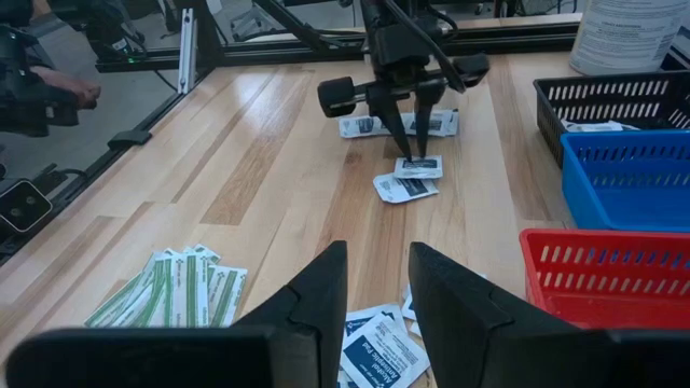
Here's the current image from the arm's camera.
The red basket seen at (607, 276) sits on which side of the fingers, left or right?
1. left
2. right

2.

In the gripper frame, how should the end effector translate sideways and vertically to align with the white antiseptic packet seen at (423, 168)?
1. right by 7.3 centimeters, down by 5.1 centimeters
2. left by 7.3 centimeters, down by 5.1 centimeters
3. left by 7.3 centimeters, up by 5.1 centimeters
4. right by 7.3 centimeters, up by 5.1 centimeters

1.

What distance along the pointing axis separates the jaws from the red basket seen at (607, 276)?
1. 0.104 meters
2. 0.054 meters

1.

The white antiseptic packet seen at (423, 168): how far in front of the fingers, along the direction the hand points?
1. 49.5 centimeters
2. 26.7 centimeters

2.

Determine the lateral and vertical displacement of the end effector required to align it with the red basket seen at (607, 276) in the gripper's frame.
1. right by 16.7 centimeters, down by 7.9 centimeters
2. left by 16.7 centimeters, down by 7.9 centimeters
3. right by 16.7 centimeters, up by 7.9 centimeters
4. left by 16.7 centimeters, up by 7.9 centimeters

1.

